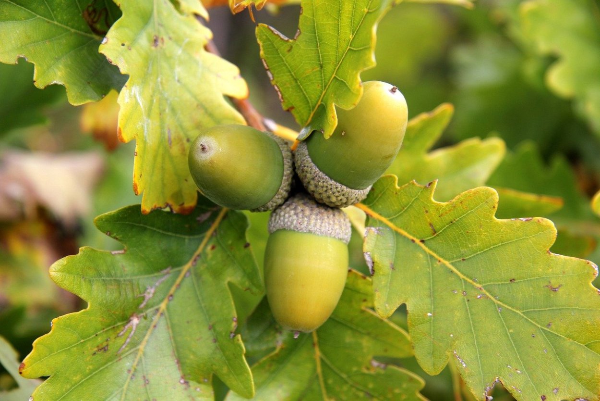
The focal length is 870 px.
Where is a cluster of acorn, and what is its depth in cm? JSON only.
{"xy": [302, 213], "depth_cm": 18.2}
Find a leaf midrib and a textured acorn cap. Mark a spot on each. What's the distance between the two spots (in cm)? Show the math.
Leaf midrib: pixel (455, 270), depth ≈ 17.9 cm
Textured acorn cap: pixel (311, 218), depth ≈ 18.1 cm
Gap across the image ≈ 3.1 cm
Depth gap = 18.1 − 17.9 = 0.2 cm
Distance = √(gap across the image² + depth gap²) = √(3.1² + 0.2²) = 3.1 cm
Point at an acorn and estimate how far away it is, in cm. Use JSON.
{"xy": [305, 263], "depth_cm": 17.6}
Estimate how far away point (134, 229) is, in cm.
18.7
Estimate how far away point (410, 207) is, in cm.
18.5
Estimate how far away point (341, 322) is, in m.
0.20
